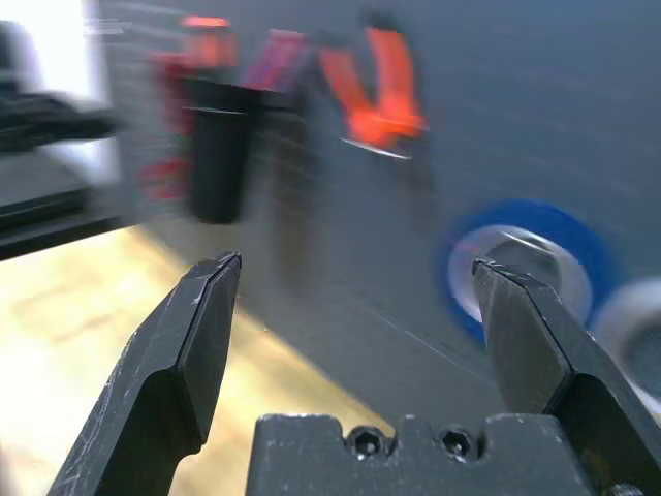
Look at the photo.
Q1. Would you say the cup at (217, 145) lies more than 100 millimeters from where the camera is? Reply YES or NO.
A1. YES.

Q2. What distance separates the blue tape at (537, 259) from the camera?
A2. 271 millimeters.

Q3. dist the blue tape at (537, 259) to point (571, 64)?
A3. 120 millimeters.

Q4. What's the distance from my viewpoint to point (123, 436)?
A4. 67 millimeters.

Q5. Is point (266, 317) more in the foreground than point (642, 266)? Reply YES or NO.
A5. NO.

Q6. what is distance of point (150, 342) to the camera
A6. 84 millimeters.

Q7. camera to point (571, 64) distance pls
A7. 234 millimeters.

